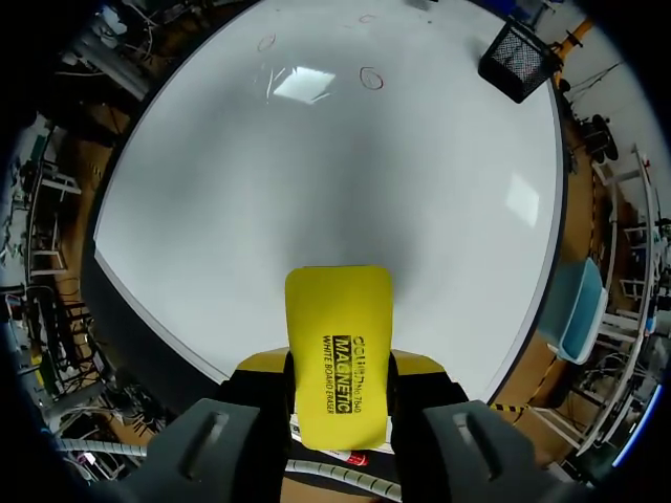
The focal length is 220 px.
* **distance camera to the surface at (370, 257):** 6.7 in
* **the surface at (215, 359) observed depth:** 6.8 in
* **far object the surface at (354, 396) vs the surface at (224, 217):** the surface at (224, 217)
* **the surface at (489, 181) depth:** 6.7 in
